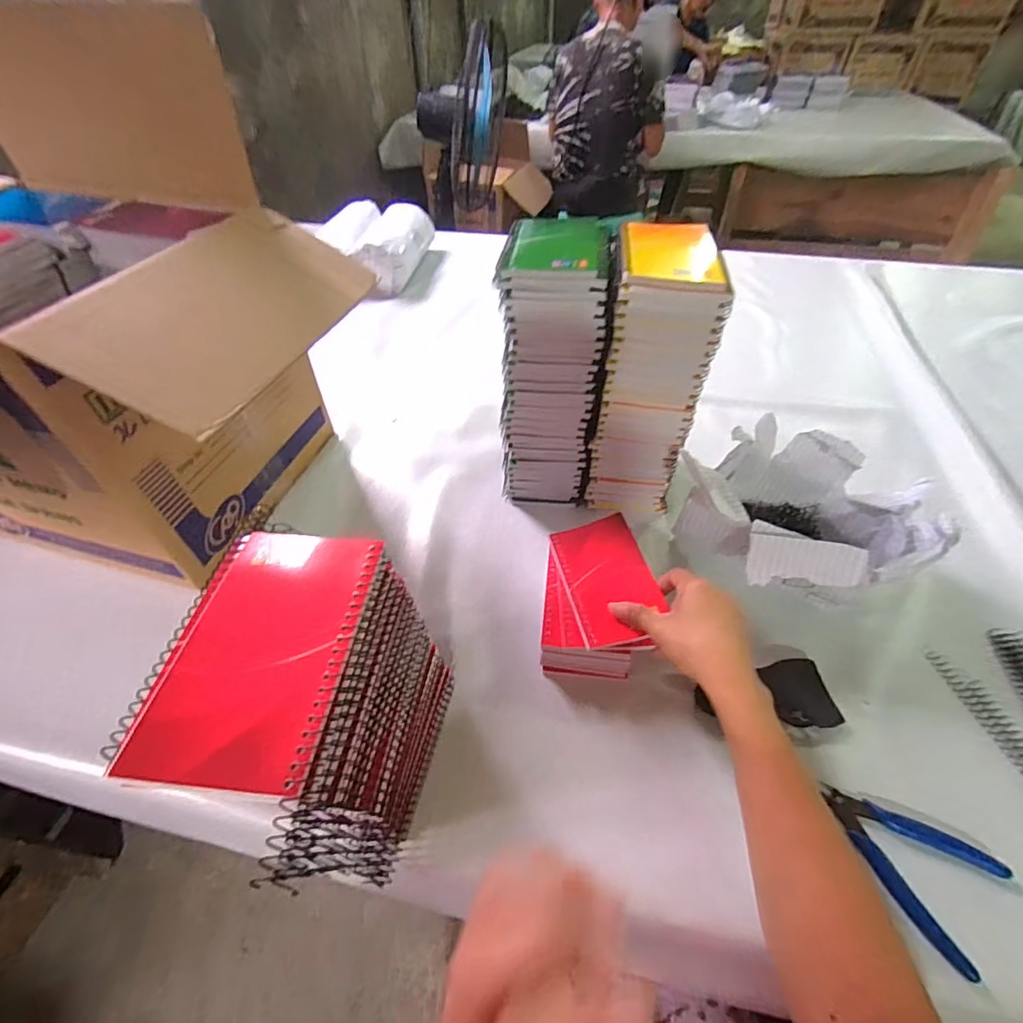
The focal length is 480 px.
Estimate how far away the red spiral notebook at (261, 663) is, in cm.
24.3
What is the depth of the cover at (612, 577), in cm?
45.5
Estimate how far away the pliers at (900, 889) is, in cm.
35.0
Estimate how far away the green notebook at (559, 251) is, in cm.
44.2
